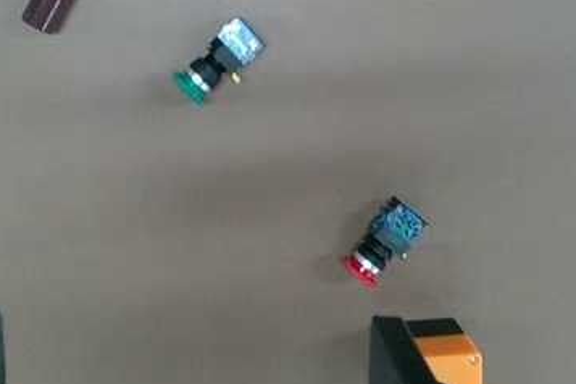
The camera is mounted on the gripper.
- The red button at (383,244) - right of the hand or not? True or false?
= True
- fingertips to the red button at (383,244), forward component along the tool axis only in meters? Number only.
= 0.381
